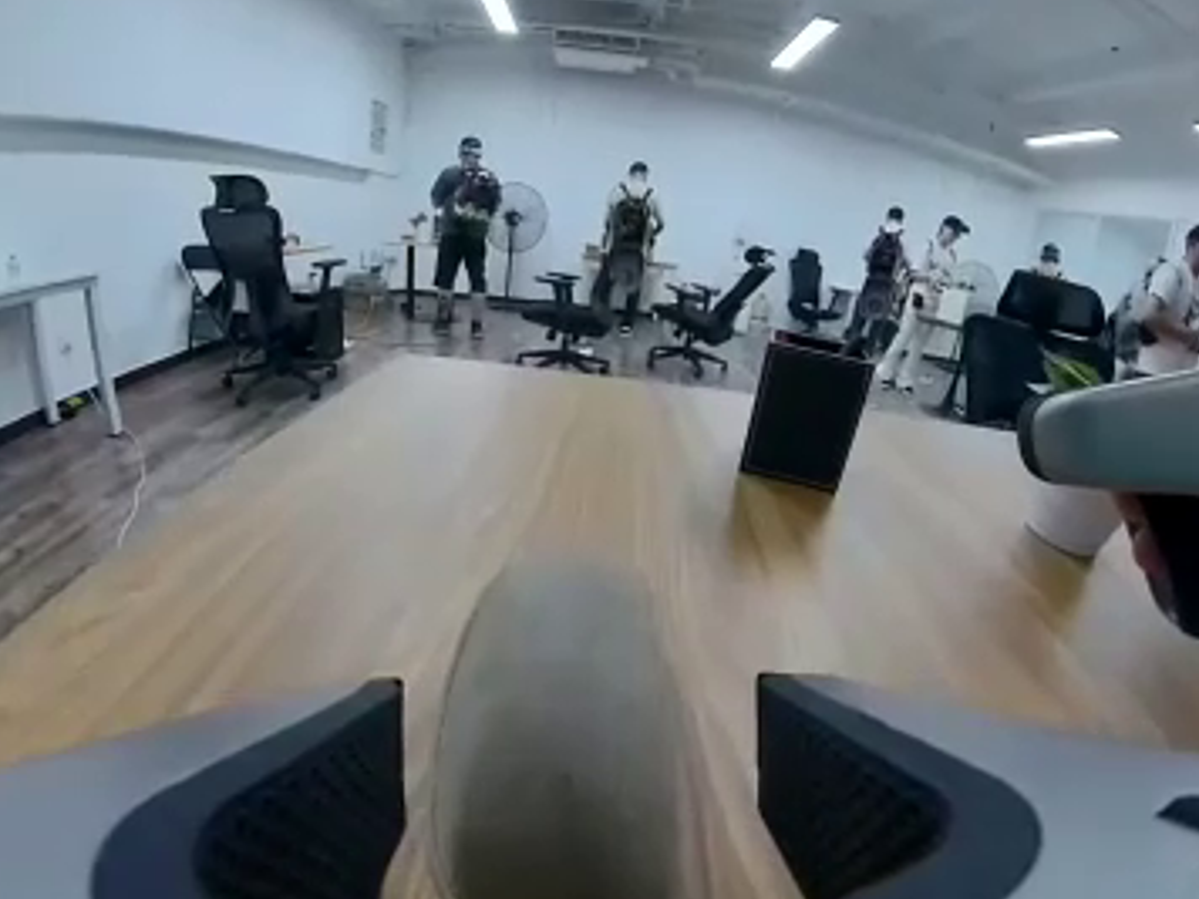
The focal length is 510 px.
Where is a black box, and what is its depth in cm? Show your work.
Position in the image: (809, 398)
Edge pixels: (754, 398), (856, 421)
Apparent span = sqrt((856 - 754)^2 + (421 - 398)^2) = 105 px
Physical span: about 8.6 cm
Distance from the camera = focal length * physical span / apparent span = 510 * 8.6 / 105 = 41.8 cm
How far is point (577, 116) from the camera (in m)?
5.210
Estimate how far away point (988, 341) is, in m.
1.378
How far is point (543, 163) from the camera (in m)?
5.368
